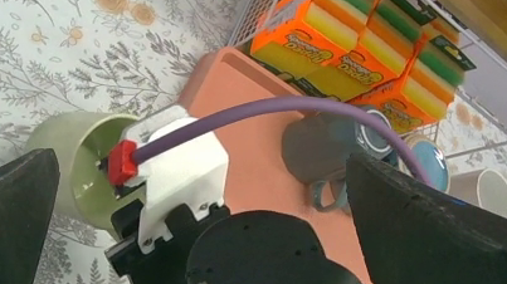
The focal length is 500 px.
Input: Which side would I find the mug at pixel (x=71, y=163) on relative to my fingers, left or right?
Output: left
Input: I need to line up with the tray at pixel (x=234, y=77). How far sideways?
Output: right by 1.4 in
